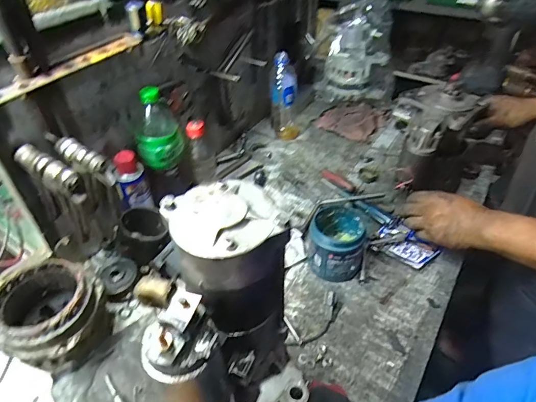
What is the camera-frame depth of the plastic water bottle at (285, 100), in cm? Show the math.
Edge pixels: (281, 50), (286, 139)
Actual size across the line of sight ≈ 21.9 cm
Size in pixels = √((286 - 281)² + (139 - 50)²) = 89 px
Focal length ≈ 390 px
Depth = focal length · actual size / size in pixels = 390 · 21.9 / 89 = 96.0 cm
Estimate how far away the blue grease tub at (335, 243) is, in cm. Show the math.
Edge pixels: (335, 205), (335, 282)
Actual size across the line of sight ≈ 13.3 cm
Size in pixels = 282 - 205 = 77 px
Depth = focal length · actual size / size in pixels = 390 · 13.3 / 77 = 67.4 cm
